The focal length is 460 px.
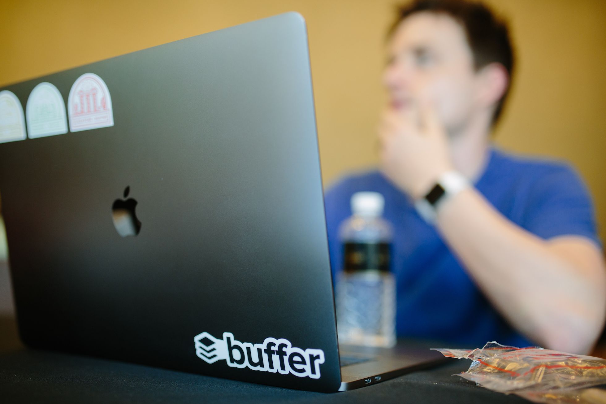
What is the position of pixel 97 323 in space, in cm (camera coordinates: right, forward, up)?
(-24, 55, -14)

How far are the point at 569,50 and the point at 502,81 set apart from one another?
2.96ft

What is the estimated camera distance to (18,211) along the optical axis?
1.98 ft

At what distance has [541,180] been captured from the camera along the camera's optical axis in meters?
1.18

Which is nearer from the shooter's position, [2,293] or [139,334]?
[139,334]

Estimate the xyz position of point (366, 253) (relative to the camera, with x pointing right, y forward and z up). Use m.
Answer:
(0.13, 0.94, -0.10)

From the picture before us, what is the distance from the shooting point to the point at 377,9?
218cm

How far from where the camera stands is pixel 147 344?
0.50m

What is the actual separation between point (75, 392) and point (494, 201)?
3.67ft

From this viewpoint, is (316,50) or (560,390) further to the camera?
(316,50)

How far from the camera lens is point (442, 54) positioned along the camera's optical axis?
4.34 ft

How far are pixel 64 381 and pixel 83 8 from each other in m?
2.05

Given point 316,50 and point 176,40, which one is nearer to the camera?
point 176,40

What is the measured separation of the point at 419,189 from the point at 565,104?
1.48 metres

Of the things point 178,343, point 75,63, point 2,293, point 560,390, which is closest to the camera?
point 560,390

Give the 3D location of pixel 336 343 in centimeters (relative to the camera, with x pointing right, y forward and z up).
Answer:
(3, 38, -12)

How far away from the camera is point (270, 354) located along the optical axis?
1.37 feet

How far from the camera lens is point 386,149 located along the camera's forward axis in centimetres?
116

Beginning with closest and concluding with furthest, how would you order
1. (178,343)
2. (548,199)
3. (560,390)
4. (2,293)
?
1. (560,390)
2. (178,343)
3. (548,199)
4. (2,293)

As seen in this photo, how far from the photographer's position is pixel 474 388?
421mm

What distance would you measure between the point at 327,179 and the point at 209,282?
1.77 m

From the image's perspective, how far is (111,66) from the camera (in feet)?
1.61

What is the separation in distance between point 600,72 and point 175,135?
223 centimetres
